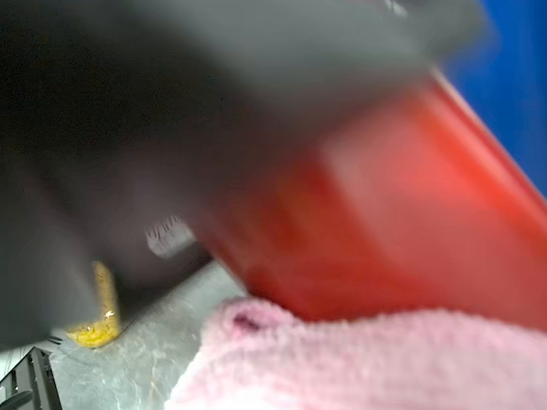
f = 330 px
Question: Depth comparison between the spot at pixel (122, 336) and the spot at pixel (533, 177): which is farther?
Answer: spot at pixel (122, 336)

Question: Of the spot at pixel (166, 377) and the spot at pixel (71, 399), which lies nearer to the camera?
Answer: spot at pixel (166, 377)

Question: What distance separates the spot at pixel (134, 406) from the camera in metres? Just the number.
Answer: 0.303

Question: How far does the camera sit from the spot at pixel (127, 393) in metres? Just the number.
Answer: 0.321

